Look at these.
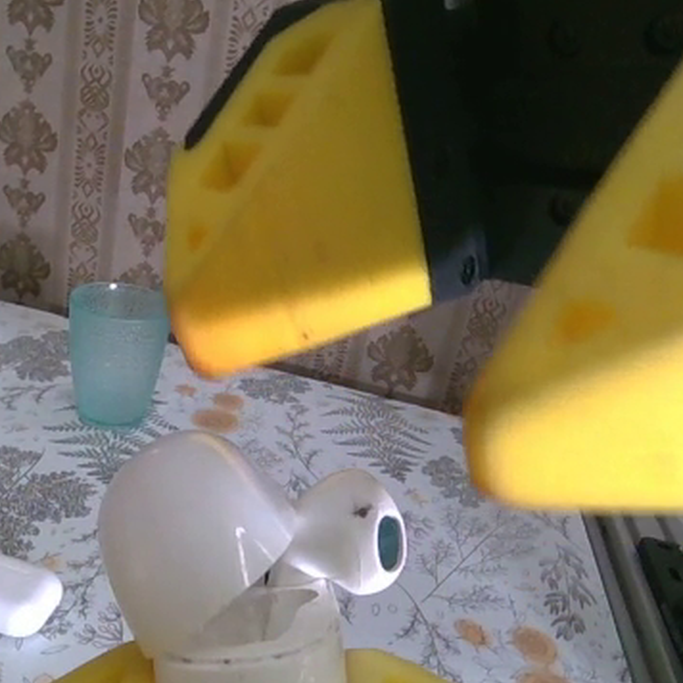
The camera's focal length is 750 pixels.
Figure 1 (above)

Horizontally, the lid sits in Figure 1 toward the left.
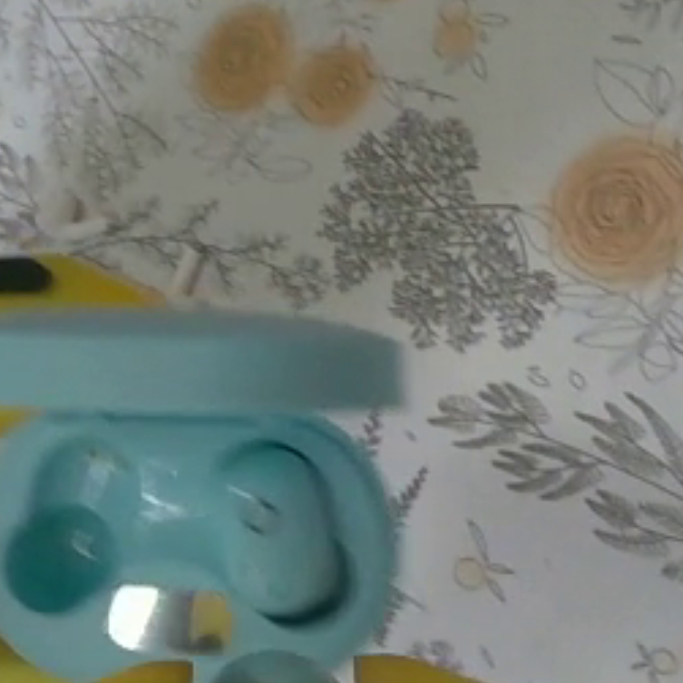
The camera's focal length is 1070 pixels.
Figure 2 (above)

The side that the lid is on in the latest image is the left.
